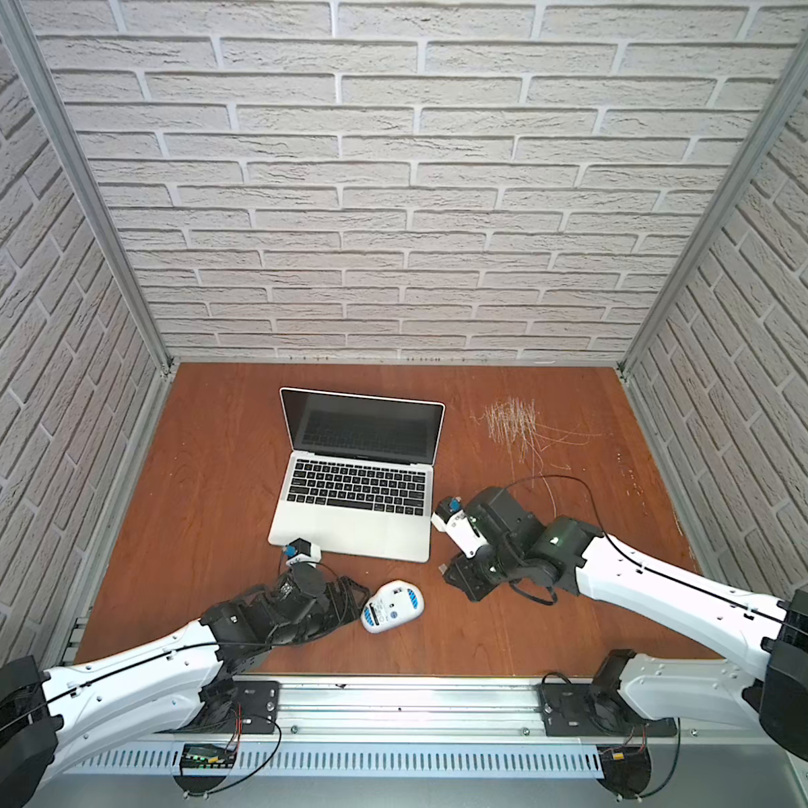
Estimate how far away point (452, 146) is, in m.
0.868
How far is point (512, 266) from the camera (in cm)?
106.5
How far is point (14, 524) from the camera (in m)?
0.751
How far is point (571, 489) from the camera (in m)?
1.013
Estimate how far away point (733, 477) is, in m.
0.910
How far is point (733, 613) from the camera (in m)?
0.458
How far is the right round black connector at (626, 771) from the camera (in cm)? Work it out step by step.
Edge pixels: (601, 771), (652, 771)
True size ≈ 7.4 cm
Apparent size = 652 - 601 = 51 px
Focal length ≈ 490 px
Distance from the camera = focal length × true size / apparent size = 490 × 7.4 / 51 = 71.1 cm
